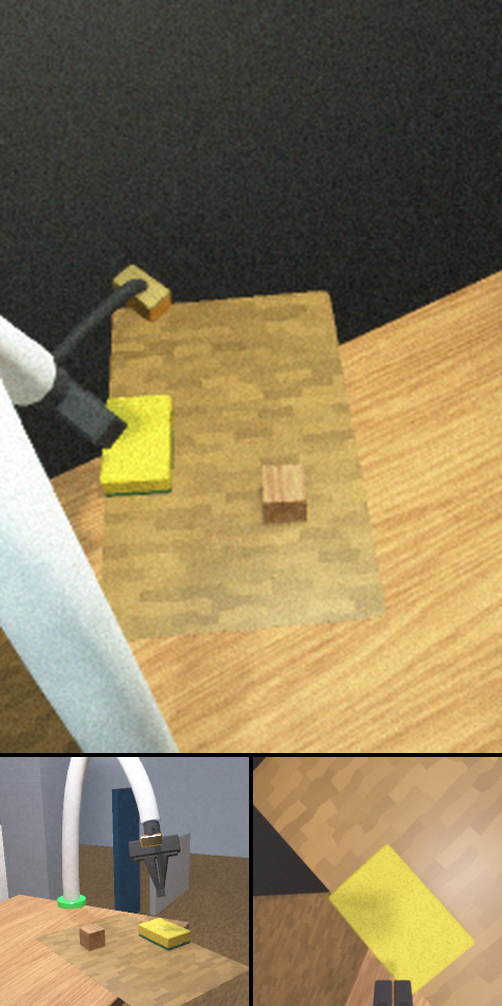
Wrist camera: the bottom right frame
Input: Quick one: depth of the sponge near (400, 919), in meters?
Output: Somewhere near 0.206m.
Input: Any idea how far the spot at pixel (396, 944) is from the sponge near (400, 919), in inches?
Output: 0.9in
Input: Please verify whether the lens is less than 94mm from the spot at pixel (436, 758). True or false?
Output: False
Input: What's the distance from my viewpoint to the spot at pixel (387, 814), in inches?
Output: About 9.6in from the camera.
